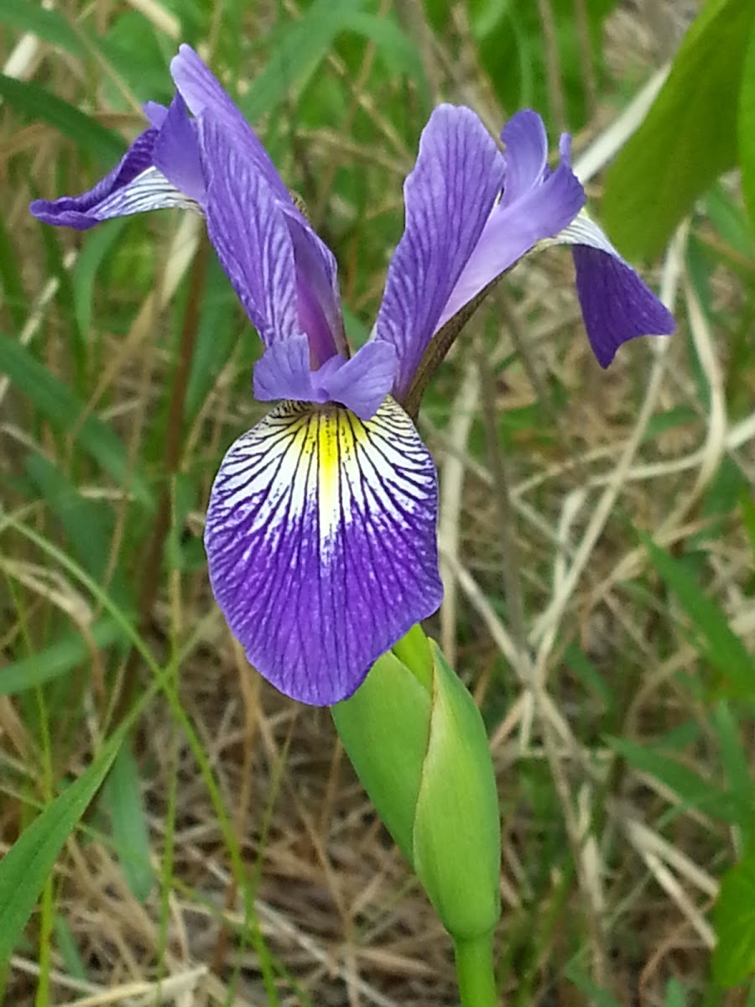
Question: How far off is the green sheath on bud from whoever took this picture in centimeters?
Answer: 24.7cm

Question: So how far away from us is the iris flower in this picture in centimeters?
Answer: 24.4cm

Question: From where this photo was taken, how far away is the surface at (449,705) in centimeters?
Answer: 24.7cm

Question: What's the depth to the surface at (398,427) in centimeters?
Answer: 24.1cm

